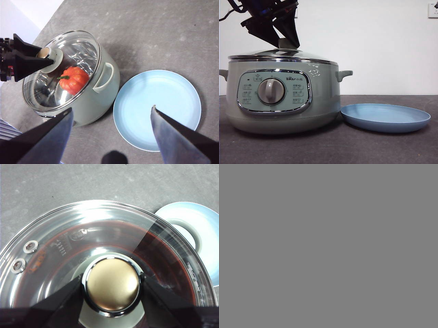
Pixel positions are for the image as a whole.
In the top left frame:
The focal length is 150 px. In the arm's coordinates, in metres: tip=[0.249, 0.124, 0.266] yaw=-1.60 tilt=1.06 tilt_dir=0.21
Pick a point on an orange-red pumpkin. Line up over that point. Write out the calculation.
Orange-red pumpkin: pixel (73, 79)
Where the gripper would land: (158, 162)
Gap right in the picture ≈ -0.172 m
Gap up in the picture ≈ 0.189 m
Picture right, in the arm's axes = (cos(yaw), sin(yaw)) = (cos(-1.60), sin(-1.60)) = (-0.029, -1.000)
Picture up, in the arm's axes = (-sin(yaw), cos(yaw)) = (1.000, -0.029)
Move = gap right × picture right + gap up × picture up = -0.172 × (-0.029, -1.000) + 0.189 × (1.000, -0.029) = (0.194, 0.167) m
Target = tip + move = (0.249, 0.124) + (0.194, 0.167) = (0.443, 0.291) m
Distance to move = √(0.194² + 0.167²) = 0.256 m
Lined up before the move (within 0.02 m)? 0.256 ≥ 0.02, so no
